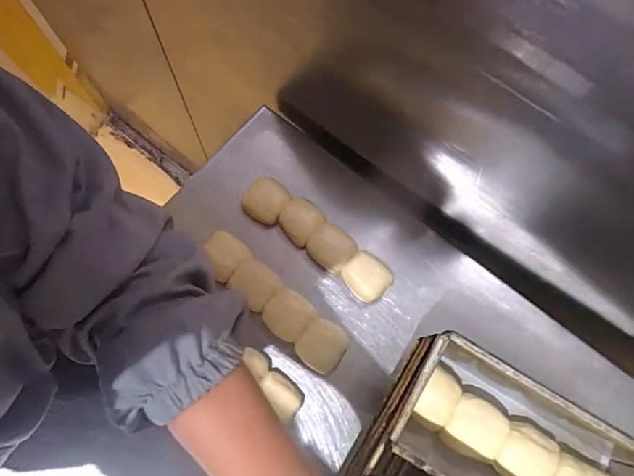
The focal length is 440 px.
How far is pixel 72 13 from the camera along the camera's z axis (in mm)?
972

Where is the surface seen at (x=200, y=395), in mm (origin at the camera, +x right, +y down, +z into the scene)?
(-74, 100, 282)

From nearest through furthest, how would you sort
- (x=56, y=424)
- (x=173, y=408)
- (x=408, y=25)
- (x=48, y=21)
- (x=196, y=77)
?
(x=173, y=408), (x=56, y=424), (x=408, y=25), (x=196, y=77), (x=48, y=21)

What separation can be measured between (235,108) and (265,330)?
41.7cm

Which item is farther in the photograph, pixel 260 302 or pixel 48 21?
pixel 48 21

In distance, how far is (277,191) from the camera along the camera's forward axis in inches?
21.90

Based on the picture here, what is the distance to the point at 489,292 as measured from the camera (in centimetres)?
54.4

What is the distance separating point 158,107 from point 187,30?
0.60 metres

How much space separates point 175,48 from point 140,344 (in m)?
0.57

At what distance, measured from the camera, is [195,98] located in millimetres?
828

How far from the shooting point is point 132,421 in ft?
1.00

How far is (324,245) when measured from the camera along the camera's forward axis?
1.773ft

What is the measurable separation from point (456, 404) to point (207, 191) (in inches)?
15.03

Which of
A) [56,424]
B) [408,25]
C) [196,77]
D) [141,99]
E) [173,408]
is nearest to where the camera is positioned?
[173,408]

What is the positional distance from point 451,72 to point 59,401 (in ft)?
2.16

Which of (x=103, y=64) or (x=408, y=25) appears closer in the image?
(x=408, y=25)

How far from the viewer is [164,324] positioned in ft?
0.93

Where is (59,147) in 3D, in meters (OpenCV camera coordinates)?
(-0.151, -0.053, 0.260)

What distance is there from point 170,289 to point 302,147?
346mm

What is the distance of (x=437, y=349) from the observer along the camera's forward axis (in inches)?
13.54

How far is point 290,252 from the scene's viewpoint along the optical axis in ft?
1.81

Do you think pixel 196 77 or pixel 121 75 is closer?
pixel 196 77

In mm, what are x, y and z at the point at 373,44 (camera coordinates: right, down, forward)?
(78, -266, 611)
